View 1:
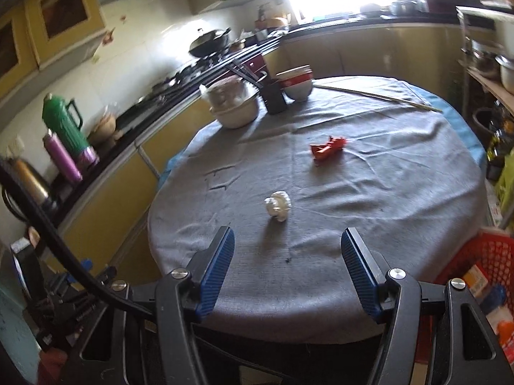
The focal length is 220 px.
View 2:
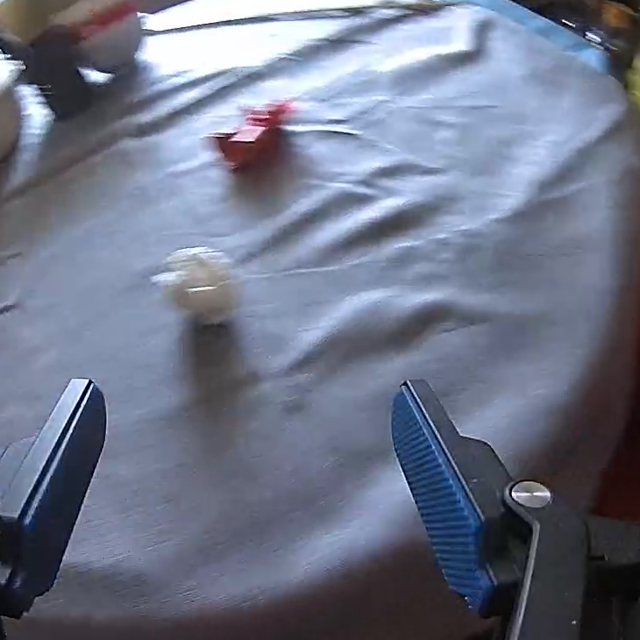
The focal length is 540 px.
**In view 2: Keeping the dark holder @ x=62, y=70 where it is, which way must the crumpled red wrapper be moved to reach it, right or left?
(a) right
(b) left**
b

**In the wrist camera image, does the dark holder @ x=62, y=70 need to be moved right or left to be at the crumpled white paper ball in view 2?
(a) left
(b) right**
b

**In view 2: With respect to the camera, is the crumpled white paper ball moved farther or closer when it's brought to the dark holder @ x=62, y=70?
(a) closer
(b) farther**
b

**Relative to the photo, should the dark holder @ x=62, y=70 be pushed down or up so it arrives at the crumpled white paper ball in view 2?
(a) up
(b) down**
b

